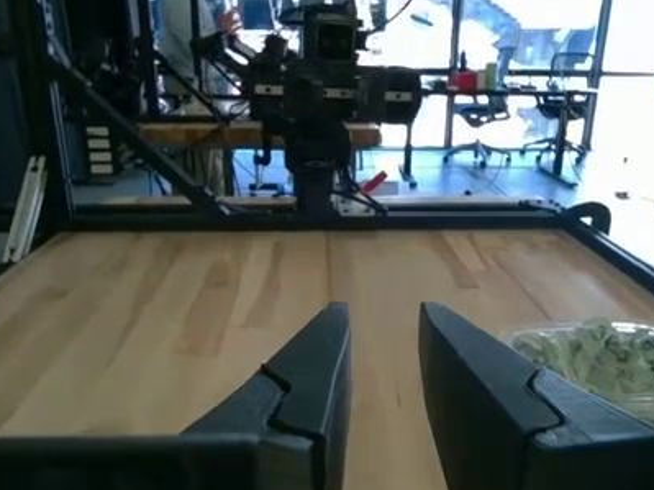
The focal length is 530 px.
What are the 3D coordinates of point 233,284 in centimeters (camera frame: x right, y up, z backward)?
(-10.2, -4.3, -59.5)

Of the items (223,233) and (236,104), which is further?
(236,104)

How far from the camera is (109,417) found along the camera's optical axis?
1.254 feet

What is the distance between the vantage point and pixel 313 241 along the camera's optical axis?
72.4 cm

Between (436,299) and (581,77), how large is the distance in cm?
448.1

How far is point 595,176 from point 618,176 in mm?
177

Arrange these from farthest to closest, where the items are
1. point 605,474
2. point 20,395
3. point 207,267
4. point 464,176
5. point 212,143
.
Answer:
point 464,176 > point 212,143 > point 207,267 > point 20,395 > point 605,474

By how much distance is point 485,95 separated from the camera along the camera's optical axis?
13.843 ft

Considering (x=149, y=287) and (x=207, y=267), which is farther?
(x=207, y=267)

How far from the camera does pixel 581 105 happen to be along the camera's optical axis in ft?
14.17

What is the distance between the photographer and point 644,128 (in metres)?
4.33

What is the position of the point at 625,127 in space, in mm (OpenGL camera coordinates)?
(2505, 990, -4359)

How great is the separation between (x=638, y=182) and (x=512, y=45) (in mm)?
1475

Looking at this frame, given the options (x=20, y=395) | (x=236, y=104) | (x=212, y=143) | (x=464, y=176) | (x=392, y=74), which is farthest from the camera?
(x=464, y=176)

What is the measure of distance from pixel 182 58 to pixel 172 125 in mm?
432

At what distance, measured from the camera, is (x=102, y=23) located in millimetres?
2399

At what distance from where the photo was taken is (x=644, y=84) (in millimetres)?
4256

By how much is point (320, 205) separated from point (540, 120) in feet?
13.68

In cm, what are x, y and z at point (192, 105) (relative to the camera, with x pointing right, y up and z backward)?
(-51.6, 53.8, -207.4)

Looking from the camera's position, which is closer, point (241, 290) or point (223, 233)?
point (241, 290)

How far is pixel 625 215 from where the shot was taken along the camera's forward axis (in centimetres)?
364.4

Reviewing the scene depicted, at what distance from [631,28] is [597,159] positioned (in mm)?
1072

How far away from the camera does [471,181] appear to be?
3.99 m
